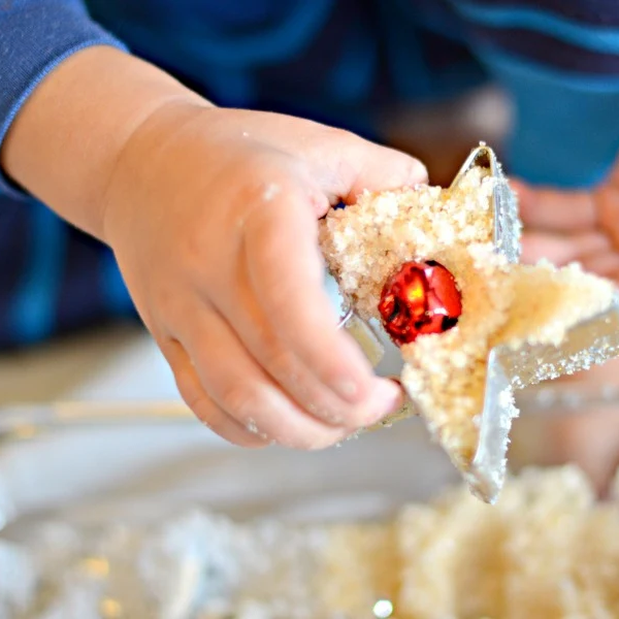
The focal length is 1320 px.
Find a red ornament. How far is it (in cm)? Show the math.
Location: (419, 301)
Edges: (386, 329), (451, 274)
Span in pixels = √((451 − 386)² + (329 − 274)²) = 85 px
Physical span ≈ 1.7 cm
Distance = focal length × physical span ÷ span in pixels = 1320 × 1.7 ÷ 85 = 26.4 cm
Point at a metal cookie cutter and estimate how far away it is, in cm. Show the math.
Location: (521, 359)
Edges: (493, 152), (493, 501)
Span in pixels = 501 − 152 = 349 px
Physical span ≈ 7.0 cm
Distance = focal length × physical span ÷ span in pixels = 1320 × 7.0 ÷ 349 = 26.5 cm
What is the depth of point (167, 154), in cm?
27.4
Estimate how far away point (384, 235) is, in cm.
27.0
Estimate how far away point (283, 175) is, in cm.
25.5
